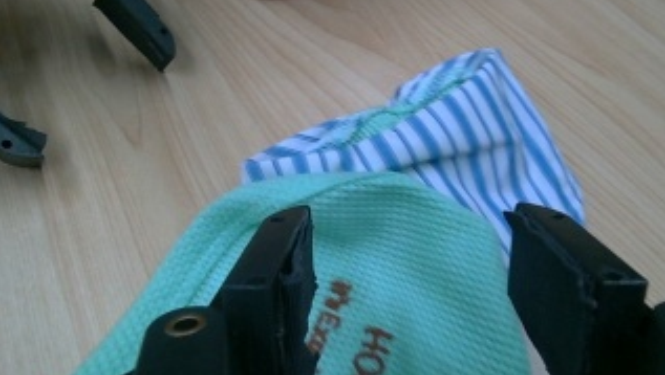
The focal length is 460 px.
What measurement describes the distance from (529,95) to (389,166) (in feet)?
0.357

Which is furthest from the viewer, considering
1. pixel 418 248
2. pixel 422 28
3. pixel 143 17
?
pixel 422 28

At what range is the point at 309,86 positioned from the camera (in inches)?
9.15

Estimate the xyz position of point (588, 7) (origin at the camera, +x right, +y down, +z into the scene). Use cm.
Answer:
(15.9, -11.2, 27.3)

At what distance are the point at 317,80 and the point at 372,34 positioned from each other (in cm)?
4.8

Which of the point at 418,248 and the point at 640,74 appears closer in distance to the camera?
the point at 418,248

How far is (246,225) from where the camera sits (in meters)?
0.153

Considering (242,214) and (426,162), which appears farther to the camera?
(426,162)

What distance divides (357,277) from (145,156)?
11.4cm

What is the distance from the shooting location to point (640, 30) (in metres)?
0.260

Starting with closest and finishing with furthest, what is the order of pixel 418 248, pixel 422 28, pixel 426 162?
pixel 418 248 → pixel 426 162 → pixel 422 28

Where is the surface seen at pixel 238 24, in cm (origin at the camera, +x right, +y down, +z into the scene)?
(-5.1, -9.0, 26.2)

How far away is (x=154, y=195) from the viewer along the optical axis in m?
0.195

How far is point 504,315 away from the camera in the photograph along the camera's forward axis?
13.2cm

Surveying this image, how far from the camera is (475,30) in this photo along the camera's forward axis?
0.850 ft

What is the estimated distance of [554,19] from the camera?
26.5cm

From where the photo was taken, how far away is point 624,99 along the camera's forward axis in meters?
0.227

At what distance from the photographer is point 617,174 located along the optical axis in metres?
0.200

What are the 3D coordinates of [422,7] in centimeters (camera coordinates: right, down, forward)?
(5.4, -10.7, 27.1)

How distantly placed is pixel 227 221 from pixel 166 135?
8.0cm

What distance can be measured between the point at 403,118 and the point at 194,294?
9.8cm

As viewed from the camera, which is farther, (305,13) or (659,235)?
(305,13)

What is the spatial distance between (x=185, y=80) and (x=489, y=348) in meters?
0.188
